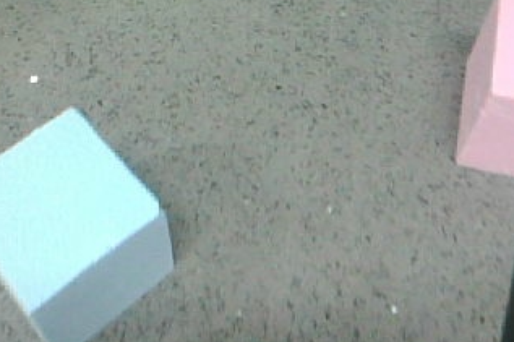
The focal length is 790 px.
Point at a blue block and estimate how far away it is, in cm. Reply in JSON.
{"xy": [60, 219], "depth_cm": 28.9}
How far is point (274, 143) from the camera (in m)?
0.375
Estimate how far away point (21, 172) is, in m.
0.300
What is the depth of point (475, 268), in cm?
34.1
